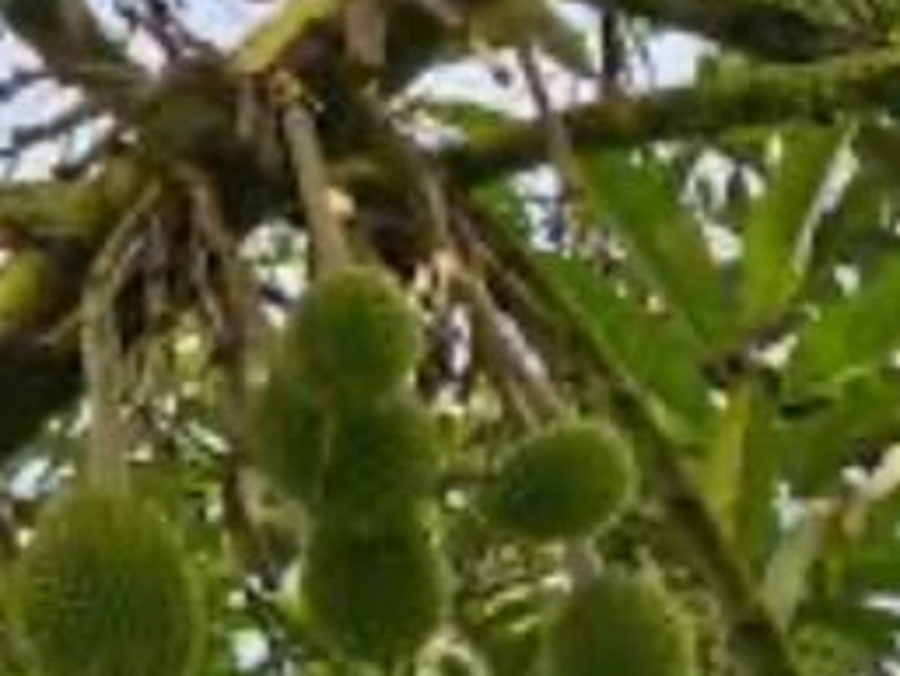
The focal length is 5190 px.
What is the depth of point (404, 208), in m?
3.80
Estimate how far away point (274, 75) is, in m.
3.77
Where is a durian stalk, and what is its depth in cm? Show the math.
Position in the image: (103, 383)
Edge pixels: (96, 267), (110, 485)
Span in the image = √((110 − 96)² + (485 − 267)²) = 218 px
Real span ≈ 14.5 cm
Depth = focal length × real span / span in the image = 5190 × 14.5 / 218 = 345.2 cm
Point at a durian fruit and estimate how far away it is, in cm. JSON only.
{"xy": [110, 600], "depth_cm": 347.9}
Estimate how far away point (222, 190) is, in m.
3.76
